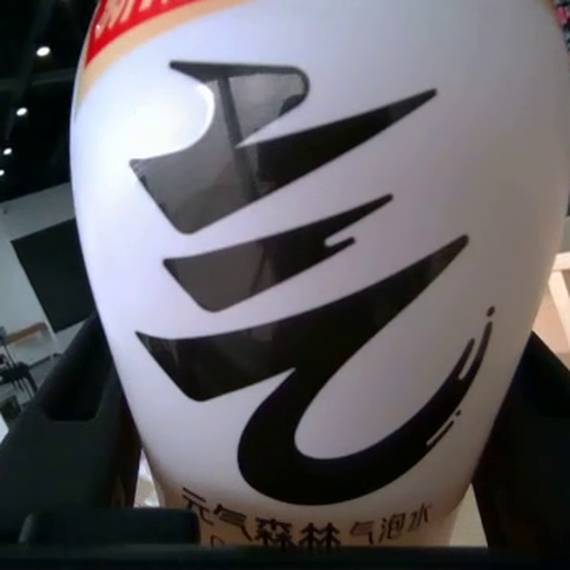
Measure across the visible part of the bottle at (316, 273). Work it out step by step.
True size ≈ 6.1 cm
Endpoints: (87, 273), (547, 273)
Size in the image = 547 - 87 = 460 px
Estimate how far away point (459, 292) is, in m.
0.061
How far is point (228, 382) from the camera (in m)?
0.066
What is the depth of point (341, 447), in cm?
6.9
